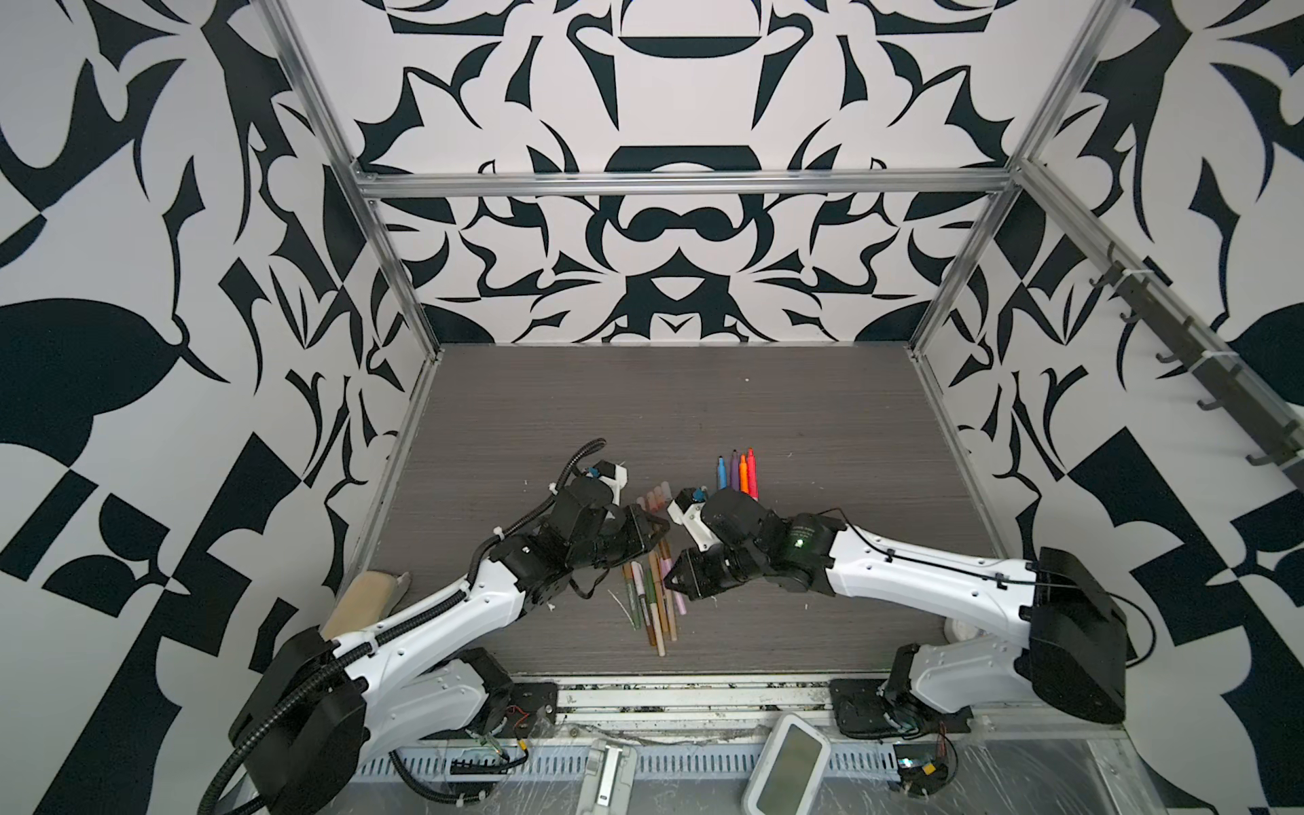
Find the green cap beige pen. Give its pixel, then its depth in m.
(648, 581), 0.864 m
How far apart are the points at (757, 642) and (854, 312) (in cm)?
76.8
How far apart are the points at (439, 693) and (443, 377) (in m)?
0.783
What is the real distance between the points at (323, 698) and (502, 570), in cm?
19.6
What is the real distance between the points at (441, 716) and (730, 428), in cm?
71.0
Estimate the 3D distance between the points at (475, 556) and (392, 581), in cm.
37.7
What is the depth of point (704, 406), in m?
1.121
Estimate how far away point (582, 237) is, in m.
1.061
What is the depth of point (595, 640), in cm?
82.1
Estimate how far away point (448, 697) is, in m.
0.584
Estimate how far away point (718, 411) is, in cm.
110.4
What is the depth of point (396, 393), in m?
1.151
